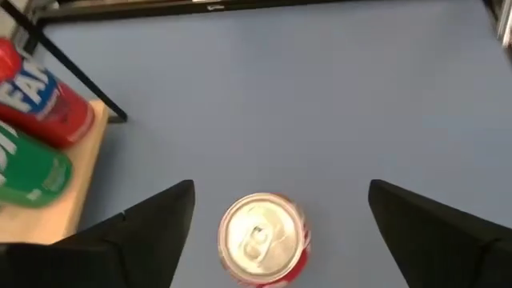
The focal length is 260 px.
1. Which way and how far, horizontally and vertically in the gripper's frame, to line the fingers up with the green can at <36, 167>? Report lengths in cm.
21.1 to the left; 4.2 down
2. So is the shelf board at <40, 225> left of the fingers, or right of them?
left
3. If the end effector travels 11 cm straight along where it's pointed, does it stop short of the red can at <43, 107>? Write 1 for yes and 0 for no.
1
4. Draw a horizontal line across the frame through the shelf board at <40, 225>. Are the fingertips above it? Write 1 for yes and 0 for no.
1
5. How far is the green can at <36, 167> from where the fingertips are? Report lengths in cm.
24.3
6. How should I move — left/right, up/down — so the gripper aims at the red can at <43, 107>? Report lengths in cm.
21.2 to the left; 0.7 up
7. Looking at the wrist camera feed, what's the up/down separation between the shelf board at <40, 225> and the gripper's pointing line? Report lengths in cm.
11.1 down
